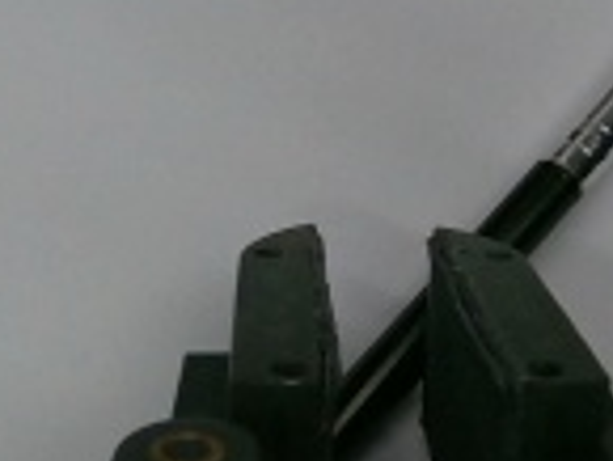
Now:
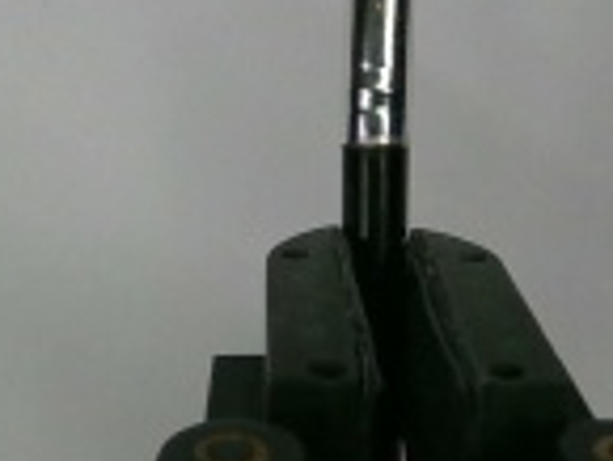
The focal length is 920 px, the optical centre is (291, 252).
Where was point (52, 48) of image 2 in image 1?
out of view
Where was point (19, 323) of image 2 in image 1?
out of view
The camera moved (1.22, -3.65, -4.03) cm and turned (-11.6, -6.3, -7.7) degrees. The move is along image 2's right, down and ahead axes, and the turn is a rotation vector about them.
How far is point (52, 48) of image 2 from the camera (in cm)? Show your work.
Same point in image 1: out of view, so can't triangulate
Estimated depth ≈ 16.9 cm
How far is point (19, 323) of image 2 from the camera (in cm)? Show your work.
Same point in image 1: out of view, so can't triangulate
Estimated depth ≈ 16.1 cm
